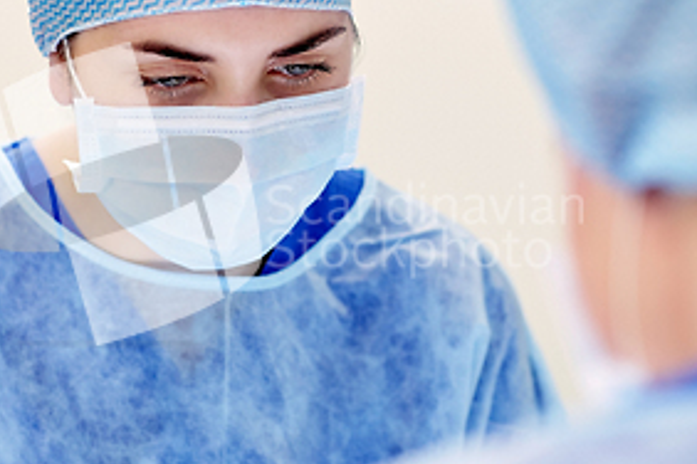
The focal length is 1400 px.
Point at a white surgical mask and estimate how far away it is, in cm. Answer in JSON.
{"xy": [213, 171], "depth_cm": 66.3}
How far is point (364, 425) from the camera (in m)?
0.712
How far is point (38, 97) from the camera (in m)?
0.694
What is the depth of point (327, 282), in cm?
72.6
